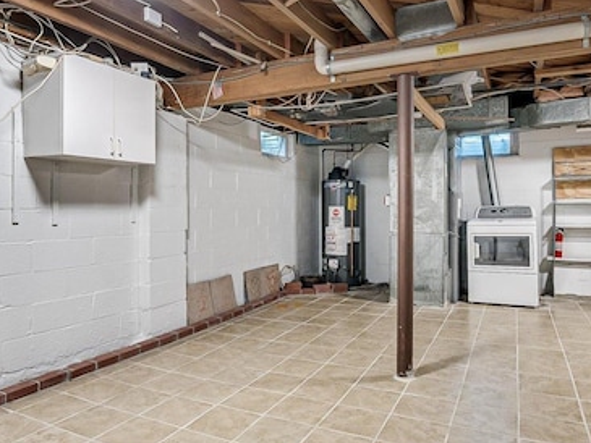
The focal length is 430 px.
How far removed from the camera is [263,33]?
3148mm

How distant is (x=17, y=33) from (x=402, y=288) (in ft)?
10.2

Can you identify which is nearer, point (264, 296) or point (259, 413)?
point (259, 413)

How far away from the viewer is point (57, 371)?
119 inches

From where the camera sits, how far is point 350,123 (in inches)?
224

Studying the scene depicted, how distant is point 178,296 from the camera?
406 centimetres

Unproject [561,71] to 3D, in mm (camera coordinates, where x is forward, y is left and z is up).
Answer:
(3679, -2225, 1264)

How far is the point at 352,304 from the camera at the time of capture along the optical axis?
534 cm

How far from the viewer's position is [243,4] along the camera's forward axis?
9.39ft

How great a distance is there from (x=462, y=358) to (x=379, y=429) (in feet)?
4.58

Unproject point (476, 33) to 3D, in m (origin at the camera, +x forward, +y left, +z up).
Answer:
(2.71, -1.13, 1.18)

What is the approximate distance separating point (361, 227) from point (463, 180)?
5.16ft

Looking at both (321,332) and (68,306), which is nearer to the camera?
(68,306)

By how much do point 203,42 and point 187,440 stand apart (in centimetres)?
272

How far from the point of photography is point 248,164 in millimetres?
5197

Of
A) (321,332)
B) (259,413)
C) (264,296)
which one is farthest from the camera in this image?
(264,296)

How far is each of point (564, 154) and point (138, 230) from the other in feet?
17.3

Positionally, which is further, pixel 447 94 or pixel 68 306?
pixel 447 94

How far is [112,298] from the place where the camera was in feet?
11.4

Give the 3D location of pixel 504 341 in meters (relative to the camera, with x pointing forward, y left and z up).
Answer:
(3.91, -1.83, -1.05)

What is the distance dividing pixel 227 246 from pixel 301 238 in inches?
72.1

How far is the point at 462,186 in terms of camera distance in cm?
622

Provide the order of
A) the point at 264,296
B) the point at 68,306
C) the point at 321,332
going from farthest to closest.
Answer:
the point at 264,296 > the point at 321,332 > the point at 68,306
